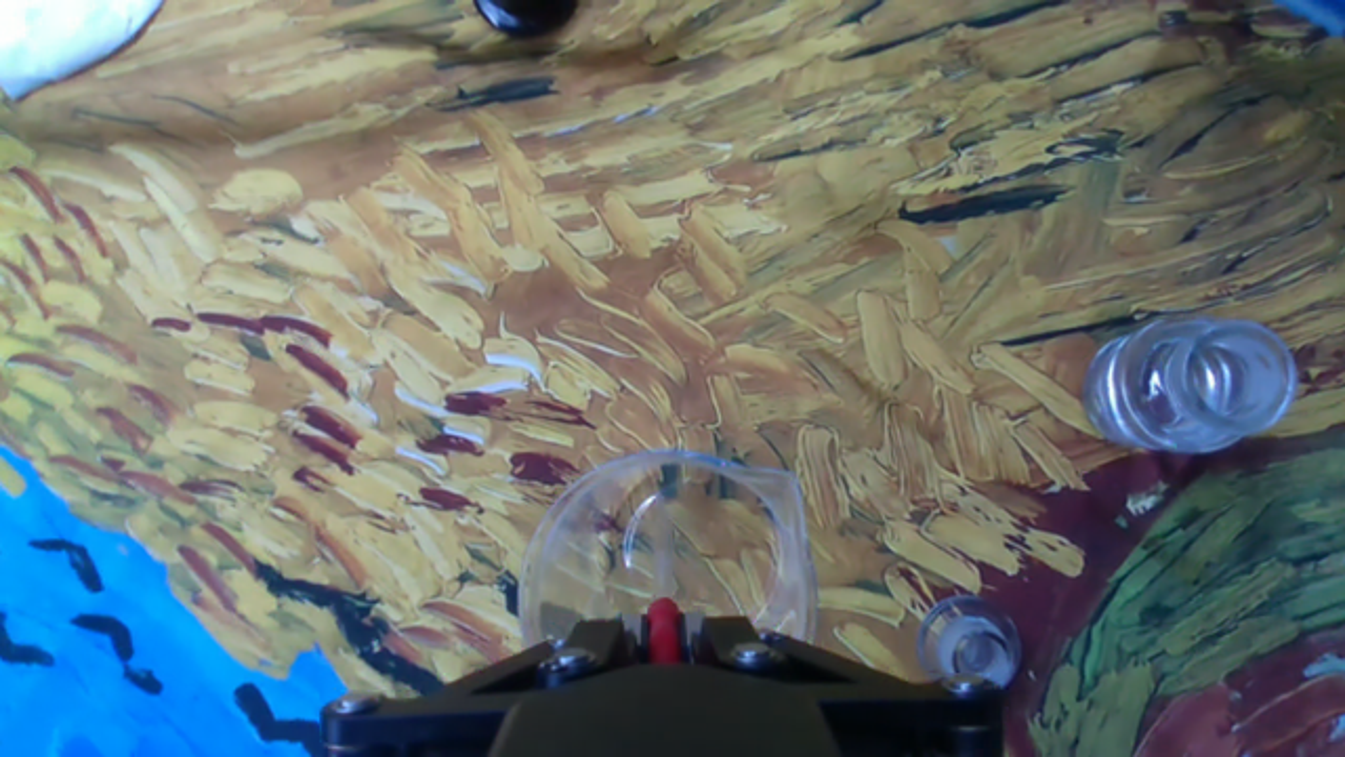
Operator: From the smaller bottle at pixel (1192, 381), how far is the small vial at pixel (969, 644)? Answer in a sentence.
Robot: distance from the smaller bottle at pixel (1192, 381) to the small vial at pixel (969, 644) is roughly 127 mm
Operator: Before the grasp: does the smaller bottle at pixel (1192, 381) fit within a 30 mm grip aperture? Yes or no?
Robot: no
Operator: wondering how long the smaller bottle at pixel (1192, 381) is
Answer in a sentence.
Robot: The estimated length of the smaller bottle at pixel (1192, 381) is 73 mm.
